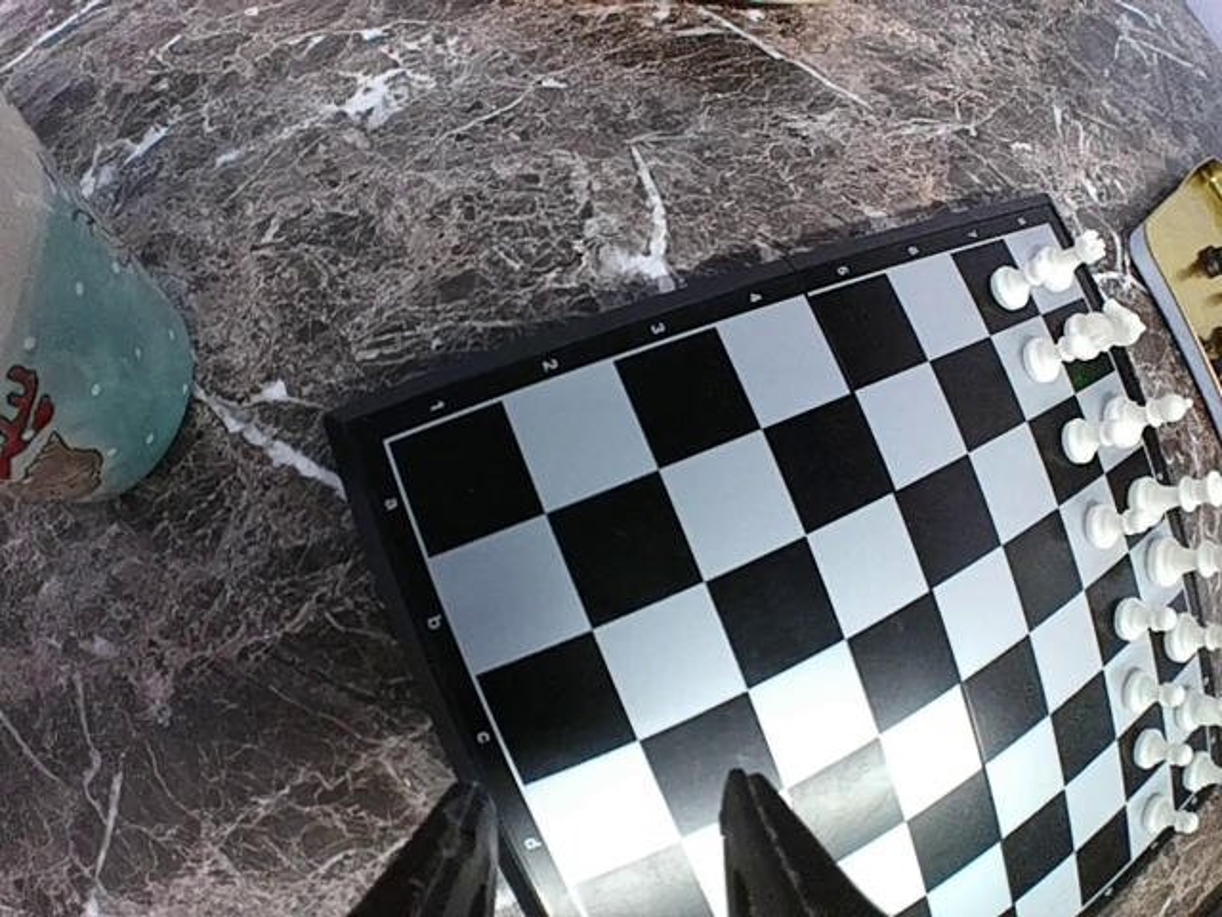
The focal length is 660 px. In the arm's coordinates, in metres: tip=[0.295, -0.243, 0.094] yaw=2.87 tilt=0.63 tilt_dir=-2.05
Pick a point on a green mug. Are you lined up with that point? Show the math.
Green mug: at (96, 348)
Spot straight below the gripper: (571, 726)
Gap right in the image: about -0.113 m
Gap up in the image: about 0.085 m
Image right, in the arm's axes = (cos(yaw), sin(yaw)) = (cos(2.87), sin(2.87)) = (-0.963, 0.268)
Image up, in the arm's axes = (-sin(yaw), cos(yaw)) = (-0.268, -0.963)
Move = gap right * image right + gap up * image up = -0.113 * (-0.963, 0.268) + 0.085 * (-0.268, -0.963) = (0.086, -0.112) m
New position = tip + move = (0.295, -0.243) + (0.086, -0.112) = (0.381, -0.355) m
Length of the move = sqrt(0.086^2 + (-0.112)^2) = 0.141 m
Lined up (within 0.02 m)? 0.141 >= 0.02, so no
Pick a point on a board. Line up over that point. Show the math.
Board: at (749, 520)
Spot straight below the gripper: (571, 726)
Gap right in the image: about 0.048 m
Gap up in the image: about 0.052 m
Image right, in the arm's axes = (cos(yaw), sin(yaw)) = (cos(2.87), sin(2.87)) = (-0.963, 0.268)
Image up, in the arm's axes = (-sin(yaw), cos(yaw)) = (-0.268, -0.963)
Move = gap right * image right + gap up * image up = 0.048 * (-0.963, 0.268) + 0.052 * (-0.268, -0.963) = (-0.060, -0.037) m
New position = tip + move = (0.295, -0.243) + (-0.060, -0.037) = (0.235, -0.280) m
Length of the move = sqrt((-0.060)^2 + (-0.037)^2) = 0.070 m
Lined up before the move (within 0.02 m)? 0.070 >= 0.02, so no
